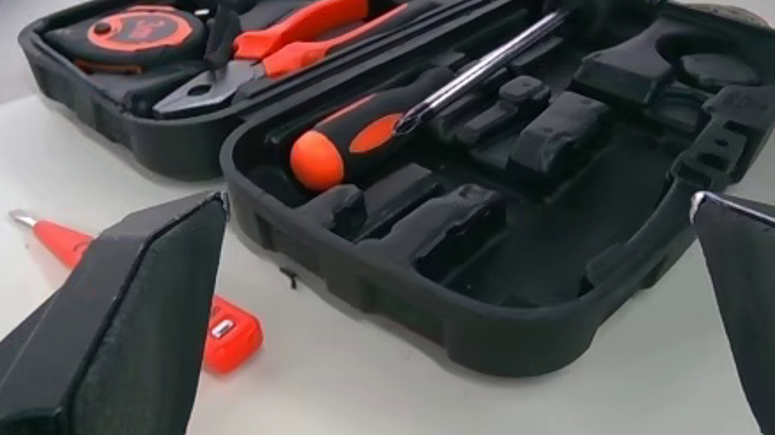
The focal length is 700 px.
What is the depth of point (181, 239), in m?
0.085
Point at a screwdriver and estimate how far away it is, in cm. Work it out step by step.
Position in the image: (349, 142)
Endpoints: (358, 101), (390, 151)
Span in the image = sqrt((390 - 358)^2 + (151 - 101)^2) = 59 px
True span ≈ 2.3 cm
Distance from the camera = focal length * true span / span in the image = 700 * 2.3 / 59 = 27.3 cm
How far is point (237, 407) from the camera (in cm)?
18.6
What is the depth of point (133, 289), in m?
0.071
